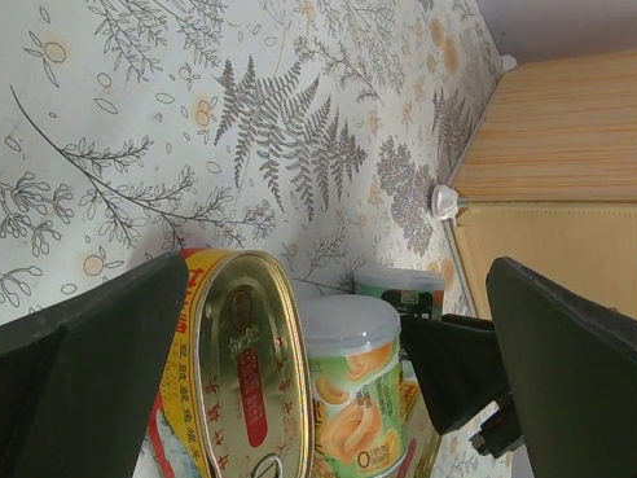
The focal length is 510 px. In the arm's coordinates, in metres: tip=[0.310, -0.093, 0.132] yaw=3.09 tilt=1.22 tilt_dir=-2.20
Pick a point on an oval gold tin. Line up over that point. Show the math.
Oval gold tin: at (250, 368)
Spot straight below the gripper: (97, 250)
Gap right in the image ~ 0.055 m
Gap up in the image ~ -0.057 m
Image right, in the arm's axes = (cos(yaw), sin(yaw)) = (cos(3.09), sin(3.09)) = (-0.999, 0.052)
Image up, in the arm's axes = (-sin(yaw), cos(yaw)) = (-0.052, -0.999)
Move = gap right * image right + gap up * image up = 0.055 * (-0.999, 0.052) + (-0.057) * (-0.052, -0.999) = (-0.052, 0.060) m
Goal = tip + move = (0.310, -0.093) + (-0.052, 0.060) = (0.258, -0.033) m
Distance to move = sqrt((-0.052)**2 + 0.060**2) = 0.079 m
Lined up already (within 0.02 m)? 0.079 >= 0.02, so no
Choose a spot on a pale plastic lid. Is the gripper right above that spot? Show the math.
Pale plastic lid: at (368, 275)
Spot straight below the gripper: (97, 250)
Gap right in the image ~ 0.199 m
Gap up in the image ~ -0.028 m
Image right, in the arm's axes = (cos(yaw), sin(yaw)) = (cos(3.09), sin(3.09)) = (-0.999, 0.052)
Image up, in the arm's axes = (-sin(yaw), cos(yaw)) = (-0.052, -0.999)
Move = gap right * image right + gap up * image up = 0.199 * (-0.999, 0.052) + (-0.028) * (-0.052, -0.999) = (-0.197, 0.038) m
Goal = tip + move = (0.310, -0.093) + (-0.197, 0.038) = (0.113, -0.055) m
Distance to move = sqrt((-0.197)**2 + 0.038**2) = 0.201 m
Lined up (within 0.02 m)? 0.201 >= 0.02, so no
